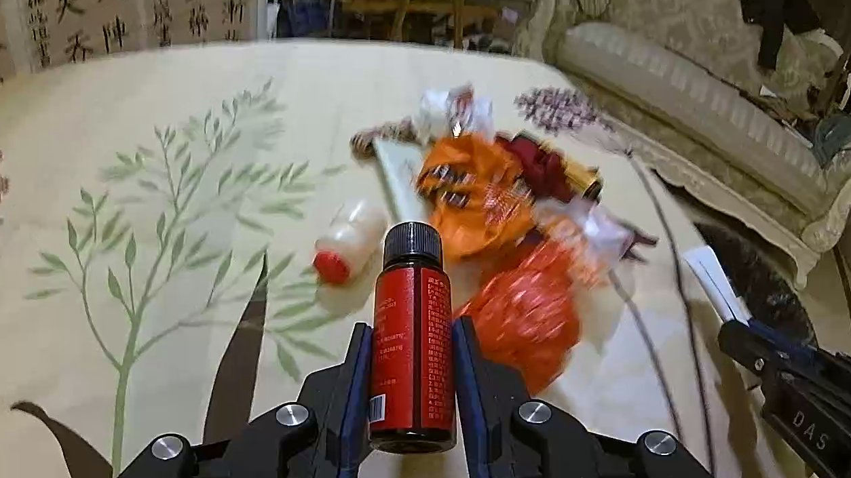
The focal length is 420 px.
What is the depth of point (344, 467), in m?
0.068
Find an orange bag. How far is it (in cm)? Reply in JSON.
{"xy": [525, 316], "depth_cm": 14.5}
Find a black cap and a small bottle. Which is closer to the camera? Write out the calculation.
Black cap: at (408, 240), depth: about 13.0 cm
Small bottle: at (412, 396), depth: about 9.6 cm
Comparison: 9.6 < 13.0
Answer: small bottle
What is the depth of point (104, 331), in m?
0.151
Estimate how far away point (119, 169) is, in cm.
23.2
